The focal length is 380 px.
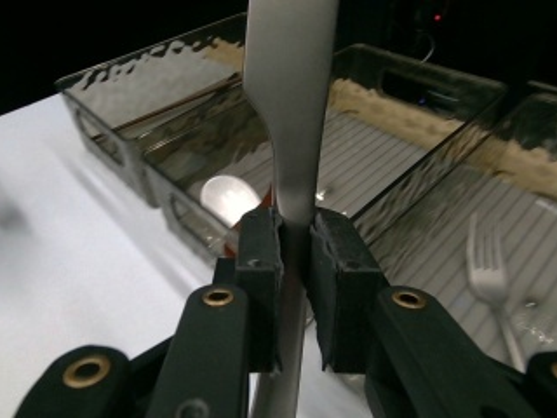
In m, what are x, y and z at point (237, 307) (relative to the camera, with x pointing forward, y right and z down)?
(0.065, -0.007, 0.017)

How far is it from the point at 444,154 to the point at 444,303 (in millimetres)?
103

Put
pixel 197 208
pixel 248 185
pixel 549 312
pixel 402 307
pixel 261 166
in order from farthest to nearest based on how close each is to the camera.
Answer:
pixel 261 166 > pixel 248 185 > pixel 549 312 > pixel 197 208 > pixel 402 307

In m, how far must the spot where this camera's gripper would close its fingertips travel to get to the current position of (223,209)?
0.201

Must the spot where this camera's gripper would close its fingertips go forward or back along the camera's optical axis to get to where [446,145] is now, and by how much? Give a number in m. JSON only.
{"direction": "forward", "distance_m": 0.153}

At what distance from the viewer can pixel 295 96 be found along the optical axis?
0.286ft

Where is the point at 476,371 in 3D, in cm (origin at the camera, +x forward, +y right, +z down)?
(5.4, 2.7, 2.2)

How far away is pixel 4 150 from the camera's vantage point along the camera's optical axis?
1.378ft

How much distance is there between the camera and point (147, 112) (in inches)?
17.70

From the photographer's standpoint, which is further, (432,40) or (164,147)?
(432,40)

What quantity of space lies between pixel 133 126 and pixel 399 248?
0.331 metres

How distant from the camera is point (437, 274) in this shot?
0.911 feet

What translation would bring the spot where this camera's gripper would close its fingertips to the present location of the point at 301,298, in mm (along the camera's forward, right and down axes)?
(-11, 5, 17)

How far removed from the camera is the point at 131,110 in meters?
0.434

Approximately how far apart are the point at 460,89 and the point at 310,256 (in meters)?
0.311

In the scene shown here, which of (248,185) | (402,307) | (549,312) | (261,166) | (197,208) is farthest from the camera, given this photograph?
(261,166)

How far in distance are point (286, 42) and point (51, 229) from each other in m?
0.323

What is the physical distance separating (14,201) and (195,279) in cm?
22.0

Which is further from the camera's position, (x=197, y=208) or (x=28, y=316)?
(x=28, y=316)

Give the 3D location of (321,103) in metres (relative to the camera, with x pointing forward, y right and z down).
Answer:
(0.087, 0.010, -0.024)

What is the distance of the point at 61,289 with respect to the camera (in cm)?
27.8

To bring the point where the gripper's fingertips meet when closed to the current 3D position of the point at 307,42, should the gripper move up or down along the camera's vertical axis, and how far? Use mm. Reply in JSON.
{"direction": "up", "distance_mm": 42}

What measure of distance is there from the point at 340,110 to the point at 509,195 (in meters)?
0.193

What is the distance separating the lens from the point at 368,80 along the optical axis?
15.93 inches

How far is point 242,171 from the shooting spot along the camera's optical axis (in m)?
0.367

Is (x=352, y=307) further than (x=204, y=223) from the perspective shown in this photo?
No

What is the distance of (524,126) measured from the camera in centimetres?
32.2
